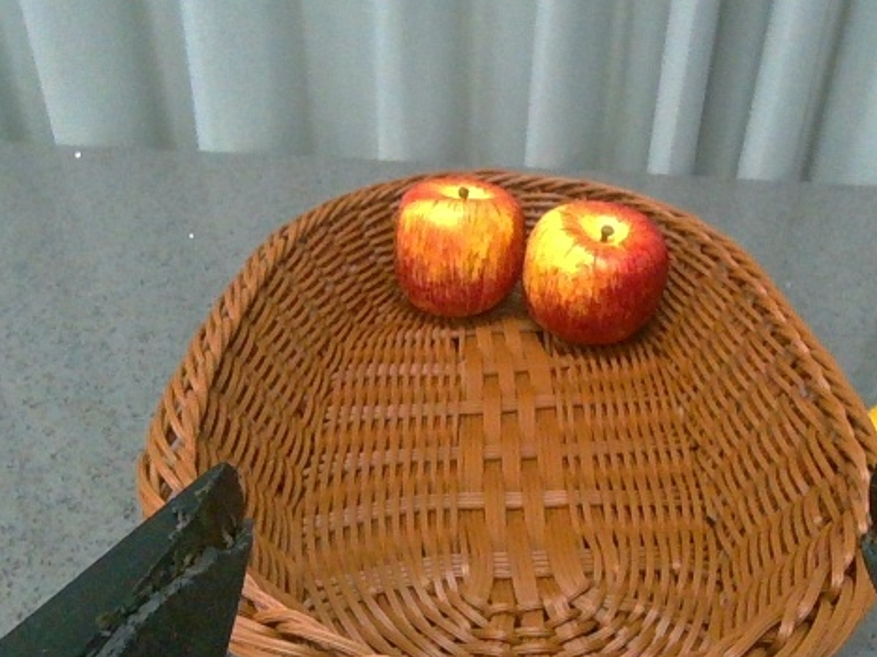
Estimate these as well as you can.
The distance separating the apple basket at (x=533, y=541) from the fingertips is seventeen centimetres.
